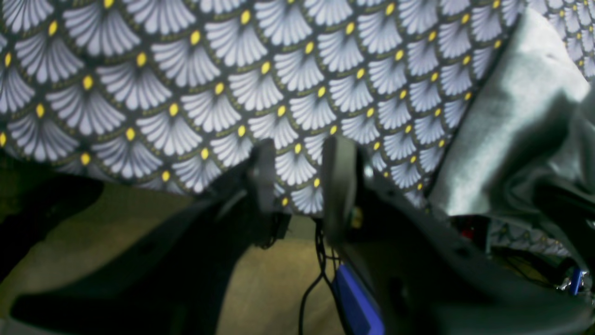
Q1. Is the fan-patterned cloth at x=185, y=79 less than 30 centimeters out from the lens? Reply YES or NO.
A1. YES

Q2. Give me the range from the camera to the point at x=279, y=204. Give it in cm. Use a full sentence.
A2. Along the camera's viewing axis, the point at x=279, y=204 is 17.7 centimeters out.

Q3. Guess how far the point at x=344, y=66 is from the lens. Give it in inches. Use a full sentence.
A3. From where the picture was taken, the point at x=344, y=66 is about 6.1 inches away.

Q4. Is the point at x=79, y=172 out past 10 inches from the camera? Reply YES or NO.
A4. NO

